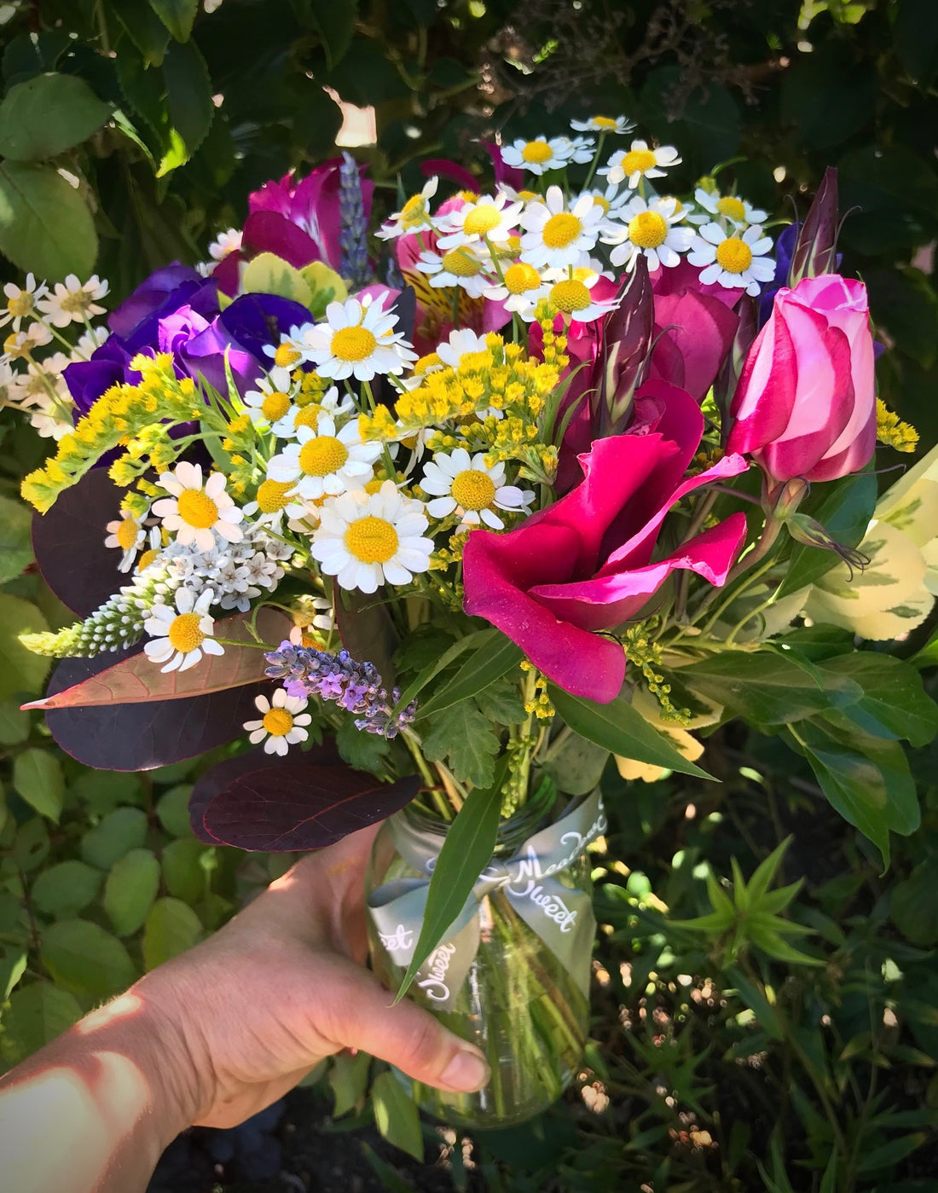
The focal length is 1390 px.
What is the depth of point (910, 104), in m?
0.579
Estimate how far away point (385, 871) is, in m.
0.514
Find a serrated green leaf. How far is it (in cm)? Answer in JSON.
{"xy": [457, 870], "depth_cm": 39.7}
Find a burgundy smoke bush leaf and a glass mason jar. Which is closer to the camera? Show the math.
Burgundy smoke bush leaf: pixel (178, 682), depth ≈ 37.8 cm
Glass mason jar: pixel (499, 977), depth ≈ 50.3 cm
Depths: 37.8 < 50.3
Answer: burgundy smoke bush leaf
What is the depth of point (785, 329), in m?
0.315
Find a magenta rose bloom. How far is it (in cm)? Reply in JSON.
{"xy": [599, 550], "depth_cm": 34.9}
